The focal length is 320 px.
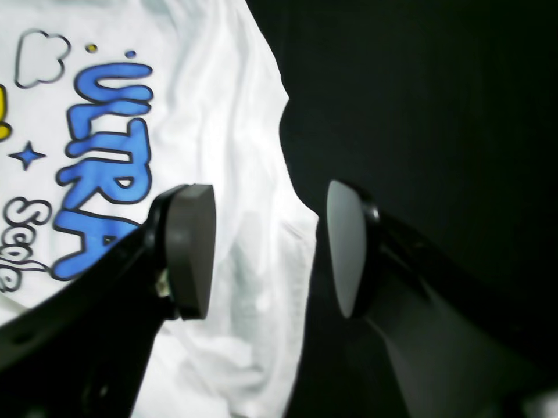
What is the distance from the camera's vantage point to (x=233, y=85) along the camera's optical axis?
310 mm

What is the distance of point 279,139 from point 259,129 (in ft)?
0.070

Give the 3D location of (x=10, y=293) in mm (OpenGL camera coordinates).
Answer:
(-194, -61, -221)

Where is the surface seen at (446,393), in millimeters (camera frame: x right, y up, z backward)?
(32, -35, -61)

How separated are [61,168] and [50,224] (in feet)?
0.157

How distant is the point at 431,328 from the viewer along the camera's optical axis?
2.53 inches

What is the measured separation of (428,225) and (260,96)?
0.662 ft

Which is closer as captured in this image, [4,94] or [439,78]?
[4,94]

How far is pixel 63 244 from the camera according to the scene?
23.8 cm

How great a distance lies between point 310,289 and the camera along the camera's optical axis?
26.5cm

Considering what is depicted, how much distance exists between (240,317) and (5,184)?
0.215 m

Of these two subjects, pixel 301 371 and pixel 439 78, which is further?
pixel 439 78

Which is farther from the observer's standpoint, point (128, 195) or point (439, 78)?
point (439, 78)

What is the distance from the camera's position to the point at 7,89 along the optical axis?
268 millimetres

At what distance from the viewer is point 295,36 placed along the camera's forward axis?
0.352 metres

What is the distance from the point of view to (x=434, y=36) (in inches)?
15.74

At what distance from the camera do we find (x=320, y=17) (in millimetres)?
371

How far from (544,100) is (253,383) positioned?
1.463 ft

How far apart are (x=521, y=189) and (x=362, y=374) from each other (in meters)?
0.249

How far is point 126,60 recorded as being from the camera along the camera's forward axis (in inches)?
11.83

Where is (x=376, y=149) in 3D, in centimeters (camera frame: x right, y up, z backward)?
(9.8, 6.0, -32.5)
